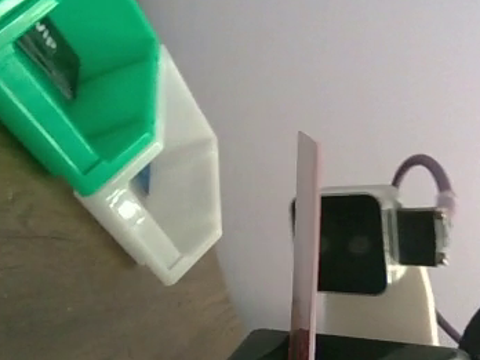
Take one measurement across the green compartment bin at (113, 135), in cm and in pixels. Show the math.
Real size ≈ 12.2 cm
Opposite edges: (31, 6), (158, 142)
Size in the image = √((158 − 31)² + (142 − 6)²) = 186 px
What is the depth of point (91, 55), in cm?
48.1
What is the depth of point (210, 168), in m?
0.545
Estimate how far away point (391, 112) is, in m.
0.733
